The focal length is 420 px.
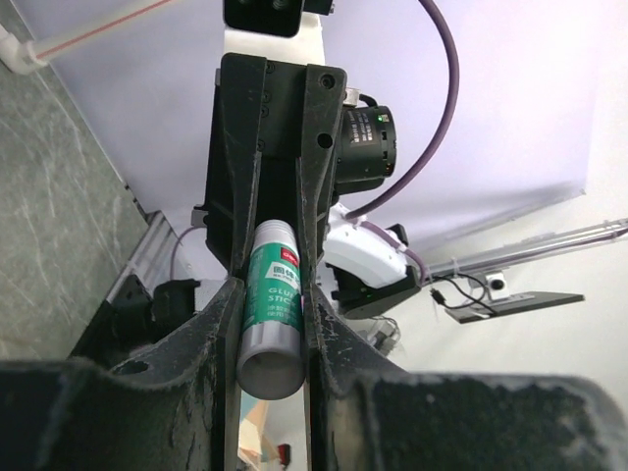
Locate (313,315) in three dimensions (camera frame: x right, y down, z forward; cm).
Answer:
(0.0, 2.0, 10.7)

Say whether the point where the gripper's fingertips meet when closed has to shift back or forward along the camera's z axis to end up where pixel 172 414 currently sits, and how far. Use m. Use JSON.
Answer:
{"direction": "back", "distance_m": 0.102}

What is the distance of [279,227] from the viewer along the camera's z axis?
0.18 meters

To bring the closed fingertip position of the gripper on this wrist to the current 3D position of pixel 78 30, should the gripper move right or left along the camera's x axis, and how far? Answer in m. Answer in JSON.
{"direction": "left", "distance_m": 0.292}

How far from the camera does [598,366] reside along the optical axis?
1.34 metres

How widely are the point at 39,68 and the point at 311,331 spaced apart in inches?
25.40

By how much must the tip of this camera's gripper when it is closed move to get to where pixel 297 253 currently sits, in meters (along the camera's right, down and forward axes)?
(0.006, -0.011, 0.018)

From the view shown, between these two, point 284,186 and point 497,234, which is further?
point 497,234

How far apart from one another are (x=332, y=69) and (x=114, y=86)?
2.088 feet

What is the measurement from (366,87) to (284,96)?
55.8 cm

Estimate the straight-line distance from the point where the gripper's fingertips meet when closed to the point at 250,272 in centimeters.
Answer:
1.1

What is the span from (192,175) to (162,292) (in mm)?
302

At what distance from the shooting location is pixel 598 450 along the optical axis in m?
0.03

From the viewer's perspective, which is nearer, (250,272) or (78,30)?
(250,272)

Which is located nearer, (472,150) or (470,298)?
(470,298)

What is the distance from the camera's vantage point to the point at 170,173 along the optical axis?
808 millimetres

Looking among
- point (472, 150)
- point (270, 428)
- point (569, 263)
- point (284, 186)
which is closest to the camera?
point (284, 186)

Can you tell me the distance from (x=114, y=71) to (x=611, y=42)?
0.87 metres

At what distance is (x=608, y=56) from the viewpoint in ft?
2.54

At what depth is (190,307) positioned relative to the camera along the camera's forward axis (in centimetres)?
57.0

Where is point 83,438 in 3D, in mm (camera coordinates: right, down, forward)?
(-17, 15, 30)

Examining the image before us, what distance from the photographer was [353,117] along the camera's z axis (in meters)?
0.31

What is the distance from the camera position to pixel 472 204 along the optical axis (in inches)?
36.17

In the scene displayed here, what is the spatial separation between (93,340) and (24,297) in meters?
0.12

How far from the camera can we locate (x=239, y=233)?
17.2cm

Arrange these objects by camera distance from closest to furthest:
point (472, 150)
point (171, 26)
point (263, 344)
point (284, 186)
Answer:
point (263, 344), point (284, 186), point (171, 26), point (472, 150)

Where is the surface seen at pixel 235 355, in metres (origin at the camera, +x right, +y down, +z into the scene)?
(-0.015, 0.023, 0.081)
